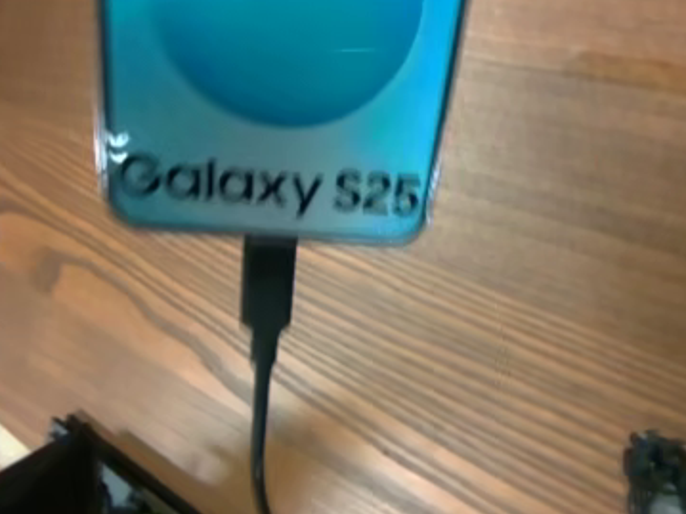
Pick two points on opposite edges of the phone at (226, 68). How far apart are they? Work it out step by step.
Physical span ~ 6.7 cm
Endpoints: (102, 68), (453, 68)
Span in the image = 453 - 102 = 351 px
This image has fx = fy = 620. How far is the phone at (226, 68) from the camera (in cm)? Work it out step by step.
Distance = focal length * physical span / span in the image = 620 * 6.7 / 351 = 11.8 cm
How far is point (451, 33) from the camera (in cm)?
11.8
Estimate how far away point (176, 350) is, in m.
0.475
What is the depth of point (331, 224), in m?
0.131
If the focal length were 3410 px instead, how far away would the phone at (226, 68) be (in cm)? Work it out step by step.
Distance = focal length * physical span / span in the image = 3410 * 6.7 / 351 = 65.1 cm
